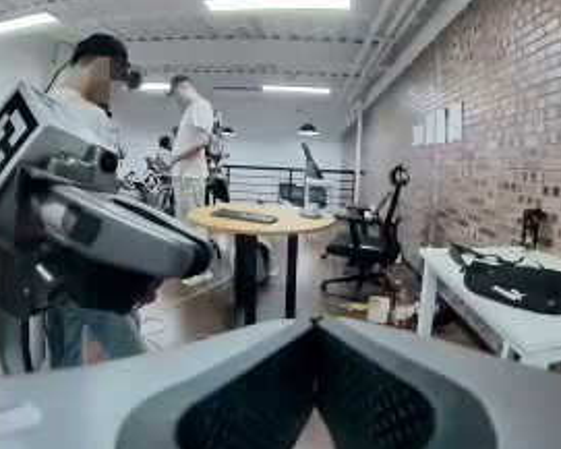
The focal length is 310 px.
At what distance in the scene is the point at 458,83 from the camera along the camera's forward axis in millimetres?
1988

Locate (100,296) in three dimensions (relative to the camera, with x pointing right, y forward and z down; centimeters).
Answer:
(-13.5, 22.5, 5.7)

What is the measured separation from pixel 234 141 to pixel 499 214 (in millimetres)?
4297

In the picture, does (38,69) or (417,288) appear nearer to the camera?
(417,288)

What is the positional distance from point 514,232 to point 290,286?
152.4 centimetres

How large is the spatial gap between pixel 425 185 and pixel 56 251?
3.05 meters

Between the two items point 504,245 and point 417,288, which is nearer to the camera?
point 504,245

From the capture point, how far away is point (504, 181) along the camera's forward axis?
149.6 centimetres

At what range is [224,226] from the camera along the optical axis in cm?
182.8

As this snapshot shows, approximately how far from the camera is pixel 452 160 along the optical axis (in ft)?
7.17

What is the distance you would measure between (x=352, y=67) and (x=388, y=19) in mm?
1604

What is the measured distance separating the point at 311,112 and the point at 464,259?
4.23 m

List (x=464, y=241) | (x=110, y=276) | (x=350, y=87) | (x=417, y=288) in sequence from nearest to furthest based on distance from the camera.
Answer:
(x=110, y=276) < (x=464, y=241) < (x=417, y=288) < (x=350, y=87)

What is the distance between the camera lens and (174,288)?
2707 mm

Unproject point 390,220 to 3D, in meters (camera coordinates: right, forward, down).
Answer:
(0.896, 2.476, -0.018)

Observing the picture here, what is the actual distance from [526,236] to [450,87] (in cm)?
151.7

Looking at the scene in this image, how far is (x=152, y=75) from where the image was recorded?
5.03m

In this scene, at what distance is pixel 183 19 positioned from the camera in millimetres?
3659

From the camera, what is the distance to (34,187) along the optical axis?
0.628ft

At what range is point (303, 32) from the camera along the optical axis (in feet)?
12.79

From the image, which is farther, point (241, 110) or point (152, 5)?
point (241, 110)

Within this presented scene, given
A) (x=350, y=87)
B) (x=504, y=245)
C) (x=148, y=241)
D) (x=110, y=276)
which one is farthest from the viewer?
(x=350, y=87)

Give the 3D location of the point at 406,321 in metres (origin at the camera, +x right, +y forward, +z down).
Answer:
(0.864, 2.085, 0.705)
